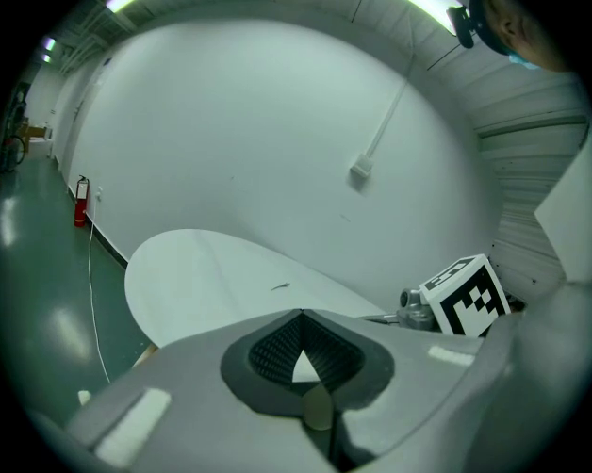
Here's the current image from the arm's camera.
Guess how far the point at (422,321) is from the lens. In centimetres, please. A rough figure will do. 8 centimetres
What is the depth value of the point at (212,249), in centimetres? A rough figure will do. 41 centimetres
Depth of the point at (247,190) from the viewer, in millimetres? 637 millimetres
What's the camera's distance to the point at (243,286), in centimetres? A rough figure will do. 33 centimetres
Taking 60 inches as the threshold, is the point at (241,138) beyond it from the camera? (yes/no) No
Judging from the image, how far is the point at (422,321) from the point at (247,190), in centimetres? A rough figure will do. 71 centimetres
